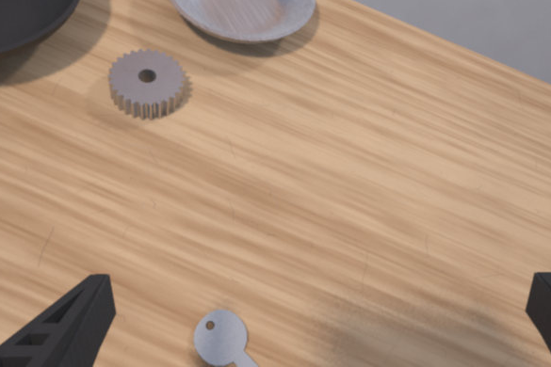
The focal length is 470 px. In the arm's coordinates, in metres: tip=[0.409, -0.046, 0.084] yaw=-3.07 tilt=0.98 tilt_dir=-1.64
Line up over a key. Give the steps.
Key: at (222, 340)
Going straight down, the gripper lands at: (253, 360)
Offset right in the picture ≈ -0.014 m
Offset up in the picture ≈ 0.007 m
Picture right, in the arm's axes = (cos(yaw), sin(yaw)) = (cos(-3.07), sin(-3.07)) = (-0.997, -0.072)
Picture up, in the arm's axes = (-sin(yaw), cos(yaw)) = (0.072, -0.997)
Move = offset right × picture right + offset up × picture up = -0.014 × (-0.997, -0.072) + 0.007 × (0.072, -0.997) = (0.014, -0.006) m
Goal = tip + move = (0.409, -0.046) + (0.014, -0.006) = (0.423, -0.052) m
Length of the move = √(0.014² + (-0.006)²) = 0.015 m
Lined up before the move (within 0.02 m)? 0.015 < 0.02, so yes
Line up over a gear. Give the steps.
Gear: at (146, 94)
Going straight down, the gripper lands at: (253, 360)
Offset right in the picture ≈ -0.065 m
Offset up in the picture ≈ 0.128 m
Picture right, in the arm's axes = (cos(yaw), sin(yaw)) = (cos(-3.07), sin(-3.07)) = (-0.997, -0.072)
Picture up, in the arm's axes = (-sin(yaw), cos(yaw)) = (0.072, -0.997)
Move = offset right × picture right + offset up × picture up = -0.065 × (-0.997, -0.072) + 0.128 × (0.072, -0.997) = (0.074, -0.123) m
Goal = tip + move = (0.409, -0.046) + (0.074, -0.123) = (0.483, -0.169) m
Length of the move = √(0.074² + (-0.123)²) = 0.144 m
Lined up before the move (within 0.02 m)? 0.144 ≥ 0.02, so no
